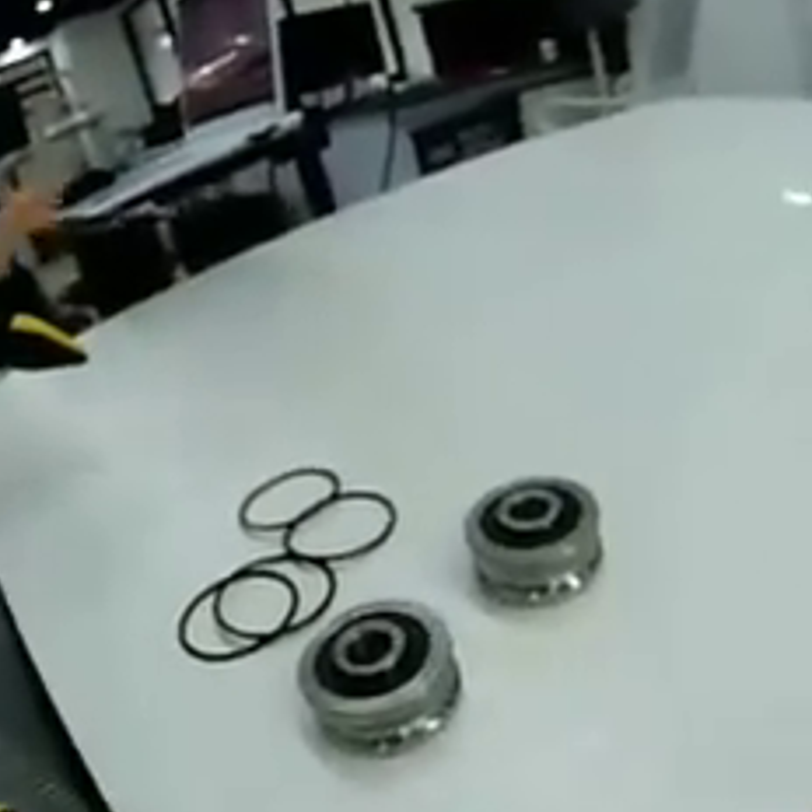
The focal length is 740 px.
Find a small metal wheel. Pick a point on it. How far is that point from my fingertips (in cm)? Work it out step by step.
Where the fingertips would meet: pixel (431, 795), depth ≈ 12.5 cm
Small metal wheel: pixel (379, 673), depth ≈ 17.8 cm
Ahead = object depth − fingertip depth = 17.8 − 12.5 = 5.3 cm
Right of the fingertips ≈ -1.1 cm
Down from the fingertips ≈ -0.8 cm
Straight-line distance = √(ahead² + right² + down²) = √(5.3² + (-1.1)² + (-0.8)²) = 5.5 cm
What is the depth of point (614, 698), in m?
0.179
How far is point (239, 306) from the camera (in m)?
0.554
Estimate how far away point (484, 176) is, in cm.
77.0
